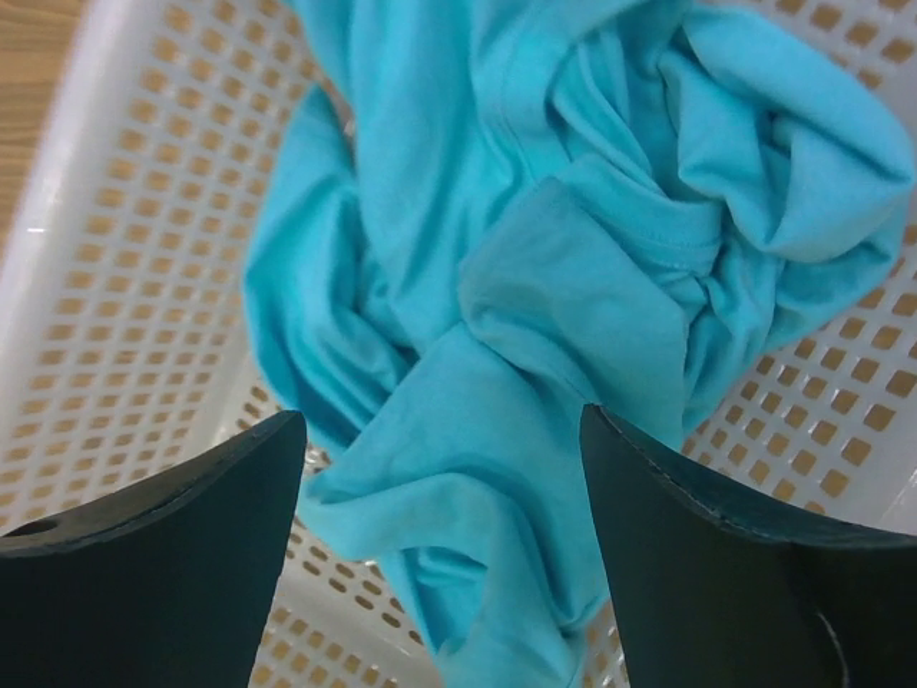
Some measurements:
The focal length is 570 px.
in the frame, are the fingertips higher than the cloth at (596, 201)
no

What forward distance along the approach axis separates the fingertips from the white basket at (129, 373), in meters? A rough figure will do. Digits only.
0.06

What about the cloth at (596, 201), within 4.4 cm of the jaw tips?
no

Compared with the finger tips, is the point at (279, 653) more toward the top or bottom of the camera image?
bottom

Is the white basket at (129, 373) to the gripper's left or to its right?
left

